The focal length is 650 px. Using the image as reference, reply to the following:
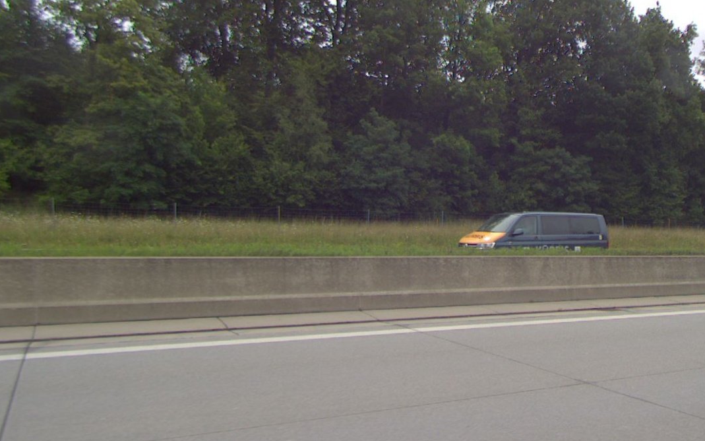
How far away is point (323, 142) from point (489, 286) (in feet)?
116

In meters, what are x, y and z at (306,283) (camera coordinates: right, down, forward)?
(-0.74, 1.04, 11.35)

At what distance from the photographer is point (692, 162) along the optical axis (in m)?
68.8

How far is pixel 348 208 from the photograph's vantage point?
51305mm

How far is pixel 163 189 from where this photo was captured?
4541cm

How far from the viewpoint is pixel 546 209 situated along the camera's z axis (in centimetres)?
5869

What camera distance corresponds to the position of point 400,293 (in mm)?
11984

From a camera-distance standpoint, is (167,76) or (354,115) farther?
(354,115)

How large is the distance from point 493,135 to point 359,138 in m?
12.3

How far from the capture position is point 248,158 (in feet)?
155

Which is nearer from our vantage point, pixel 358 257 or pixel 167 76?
pixel 358 257

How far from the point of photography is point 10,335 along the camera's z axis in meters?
9.03

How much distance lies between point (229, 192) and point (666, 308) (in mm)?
37472

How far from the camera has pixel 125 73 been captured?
42.5m

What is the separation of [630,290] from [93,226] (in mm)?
23777

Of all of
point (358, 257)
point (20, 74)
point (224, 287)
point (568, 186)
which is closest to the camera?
point (224, 287)

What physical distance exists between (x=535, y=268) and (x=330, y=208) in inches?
1470

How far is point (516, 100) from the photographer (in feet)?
194

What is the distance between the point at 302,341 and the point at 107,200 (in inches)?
1496

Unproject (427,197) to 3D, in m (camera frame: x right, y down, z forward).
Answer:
(6.12, -1.81, 51.72)

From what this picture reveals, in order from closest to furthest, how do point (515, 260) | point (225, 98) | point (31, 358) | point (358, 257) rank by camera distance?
1. point (31, 358)
2. point (358, 257)
3. point (515, 260)
4. point (225, 98)

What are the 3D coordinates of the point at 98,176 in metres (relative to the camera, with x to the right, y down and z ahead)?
(-15.76, -2.64, 43.71)
